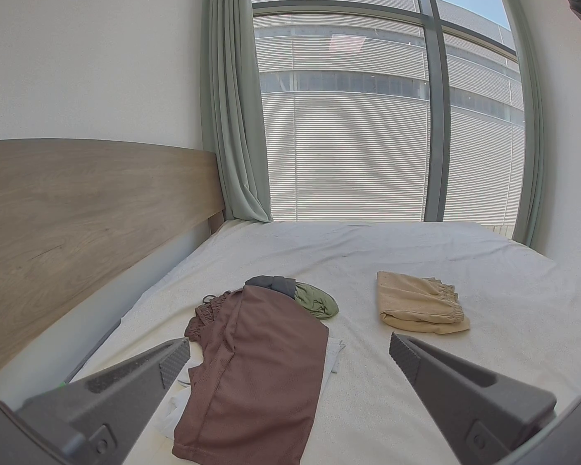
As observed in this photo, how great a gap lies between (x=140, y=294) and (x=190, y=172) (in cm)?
65.0

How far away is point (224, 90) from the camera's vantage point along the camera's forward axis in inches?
45.56

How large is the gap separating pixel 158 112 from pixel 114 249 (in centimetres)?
61.7

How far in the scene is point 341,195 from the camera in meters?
1.543

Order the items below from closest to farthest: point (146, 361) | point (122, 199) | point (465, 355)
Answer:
point (146, 361), point (465, 355), point (122, 199)

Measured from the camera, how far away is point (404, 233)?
3.911ft

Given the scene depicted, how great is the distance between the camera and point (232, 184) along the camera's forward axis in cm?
131.7

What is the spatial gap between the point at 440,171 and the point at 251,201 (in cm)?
141.5

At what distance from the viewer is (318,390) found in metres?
0.319

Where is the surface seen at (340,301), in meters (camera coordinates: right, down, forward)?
(0.144, 0.199, 0.593)

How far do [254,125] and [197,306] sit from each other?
114.1 cm

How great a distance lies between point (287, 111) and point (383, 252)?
1.130 m

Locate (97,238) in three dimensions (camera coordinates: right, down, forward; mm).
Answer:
(-510, 17, 444)

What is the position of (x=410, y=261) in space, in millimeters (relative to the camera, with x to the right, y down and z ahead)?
(504, 120, 822)

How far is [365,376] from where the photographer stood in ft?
1.163

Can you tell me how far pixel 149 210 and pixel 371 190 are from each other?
142.5cm

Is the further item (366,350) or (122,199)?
(122,199)

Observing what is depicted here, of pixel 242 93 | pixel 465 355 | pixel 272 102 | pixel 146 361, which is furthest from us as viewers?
pixel 272 102

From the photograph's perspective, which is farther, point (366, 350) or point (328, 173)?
point (328, 173)

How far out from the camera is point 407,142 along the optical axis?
1442 mm

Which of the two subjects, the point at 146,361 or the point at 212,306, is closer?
the point at 146,361

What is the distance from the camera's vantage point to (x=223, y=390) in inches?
11.08

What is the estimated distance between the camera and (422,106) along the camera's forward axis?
1.357 meters
